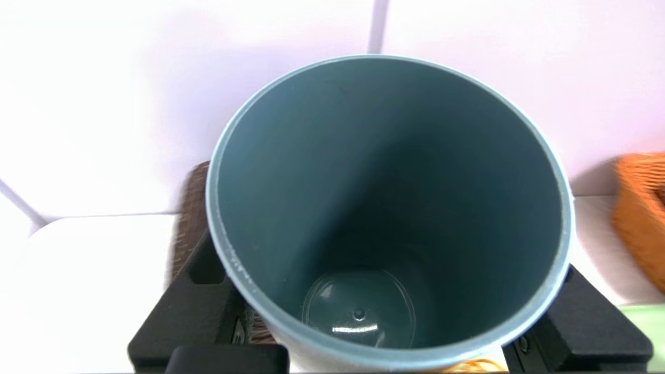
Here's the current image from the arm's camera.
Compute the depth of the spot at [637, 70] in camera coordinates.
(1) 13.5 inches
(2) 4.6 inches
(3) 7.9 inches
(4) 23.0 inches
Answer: 1
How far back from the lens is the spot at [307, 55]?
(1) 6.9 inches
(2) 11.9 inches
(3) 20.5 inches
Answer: 2
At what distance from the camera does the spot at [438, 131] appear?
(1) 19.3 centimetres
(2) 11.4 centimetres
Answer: 2
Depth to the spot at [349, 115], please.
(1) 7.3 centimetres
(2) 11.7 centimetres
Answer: 2
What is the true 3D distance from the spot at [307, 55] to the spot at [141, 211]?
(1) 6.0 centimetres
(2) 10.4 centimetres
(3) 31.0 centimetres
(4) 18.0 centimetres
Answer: 3
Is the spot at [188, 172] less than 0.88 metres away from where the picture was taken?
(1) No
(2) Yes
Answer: 2
